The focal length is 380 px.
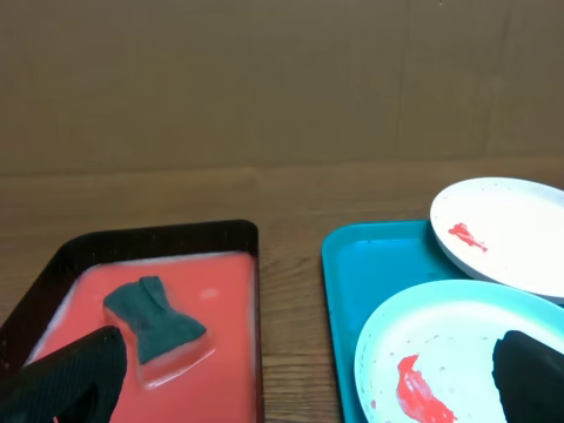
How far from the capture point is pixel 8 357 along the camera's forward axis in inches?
11.24

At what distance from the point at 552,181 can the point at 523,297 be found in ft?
1.014

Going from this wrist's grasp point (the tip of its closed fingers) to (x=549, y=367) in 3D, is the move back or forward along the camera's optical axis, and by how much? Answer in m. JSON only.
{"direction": "back", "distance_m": 0.024}

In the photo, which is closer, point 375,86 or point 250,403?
point 250,403

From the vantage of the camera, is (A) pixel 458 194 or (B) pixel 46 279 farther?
(A) pixel 458 194

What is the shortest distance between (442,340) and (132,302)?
251mm

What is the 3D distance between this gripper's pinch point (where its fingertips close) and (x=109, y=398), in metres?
0.048

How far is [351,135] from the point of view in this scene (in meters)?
0.609

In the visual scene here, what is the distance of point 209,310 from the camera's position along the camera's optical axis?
33.9 cm

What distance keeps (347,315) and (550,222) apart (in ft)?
0.853

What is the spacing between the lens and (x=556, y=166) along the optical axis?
21.81 inches

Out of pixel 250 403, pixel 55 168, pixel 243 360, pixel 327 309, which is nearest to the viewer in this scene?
pixel 250 403

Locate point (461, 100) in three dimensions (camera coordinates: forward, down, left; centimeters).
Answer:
(57.2, -17.3, -27.9)

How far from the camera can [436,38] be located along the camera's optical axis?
21.01 inches

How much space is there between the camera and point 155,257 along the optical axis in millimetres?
406

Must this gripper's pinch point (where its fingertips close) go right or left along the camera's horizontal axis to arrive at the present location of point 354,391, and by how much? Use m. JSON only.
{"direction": "right", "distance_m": 0.044}

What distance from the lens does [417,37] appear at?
1.754ft

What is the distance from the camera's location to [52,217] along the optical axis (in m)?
0.519

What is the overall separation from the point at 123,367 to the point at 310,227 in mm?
365

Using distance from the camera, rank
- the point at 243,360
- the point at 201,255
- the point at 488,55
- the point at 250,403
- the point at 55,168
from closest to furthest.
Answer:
the point at 250,403, the point at 243,360, the point at 201,255, the point at 488,55, the point at 55,168

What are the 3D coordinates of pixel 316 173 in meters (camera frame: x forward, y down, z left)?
(0.584, -0.058, -0.054)

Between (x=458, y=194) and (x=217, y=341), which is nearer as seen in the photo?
(x=217, y=341)

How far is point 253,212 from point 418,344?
27.2cm

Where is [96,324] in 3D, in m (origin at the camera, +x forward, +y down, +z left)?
(0.332, 0.096, 0.155)

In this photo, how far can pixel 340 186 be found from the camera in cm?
54.3

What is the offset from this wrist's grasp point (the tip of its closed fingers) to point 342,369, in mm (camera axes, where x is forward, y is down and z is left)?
(178, 80, -38)
